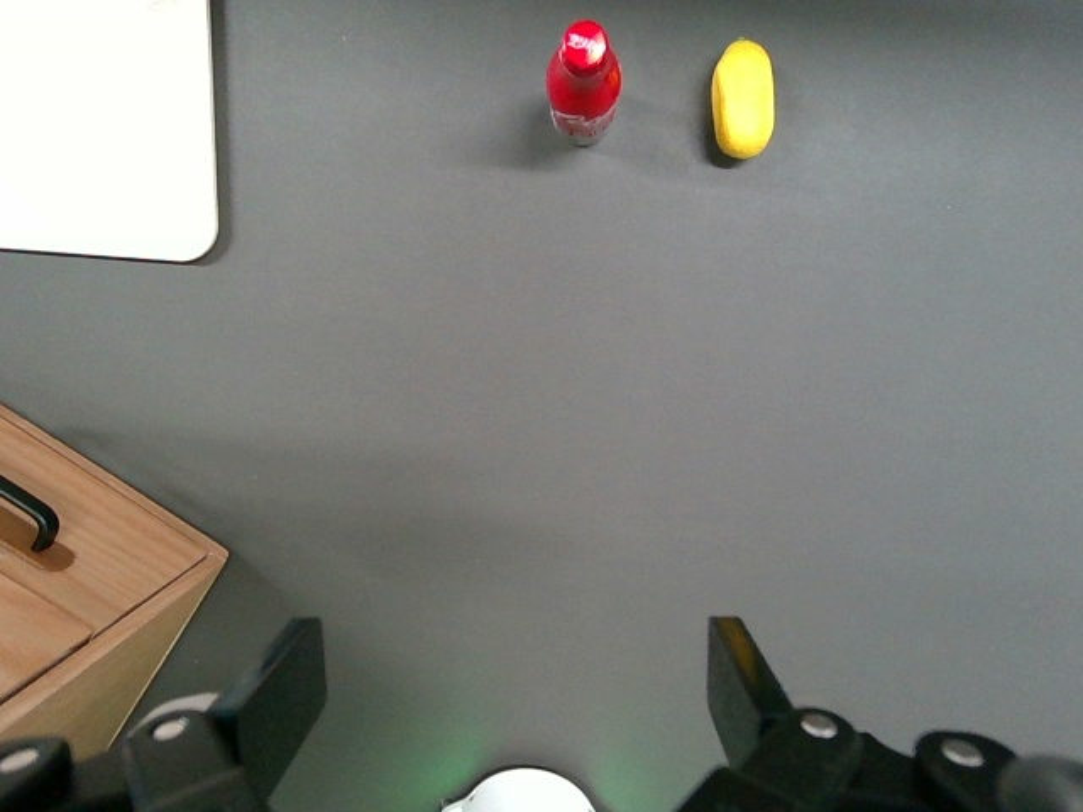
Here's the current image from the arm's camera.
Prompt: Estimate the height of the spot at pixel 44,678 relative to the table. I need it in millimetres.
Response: Its height is 205 mm.

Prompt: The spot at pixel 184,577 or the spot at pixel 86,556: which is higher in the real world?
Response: It's the spot at pixel 86,556.

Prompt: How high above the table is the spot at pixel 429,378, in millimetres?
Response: It's 0 mm up.

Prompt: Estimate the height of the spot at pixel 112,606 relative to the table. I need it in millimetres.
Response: Its height is 136 mm.

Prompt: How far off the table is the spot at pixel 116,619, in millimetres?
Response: Its height is 142 mm.

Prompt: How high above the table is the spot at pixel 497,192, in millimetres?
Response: It's 0 mm up.

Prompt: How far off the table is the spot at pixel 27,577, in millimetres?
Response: Its height is 151 mm.

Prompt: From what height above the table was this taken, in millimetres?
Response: It's 585 mm up.

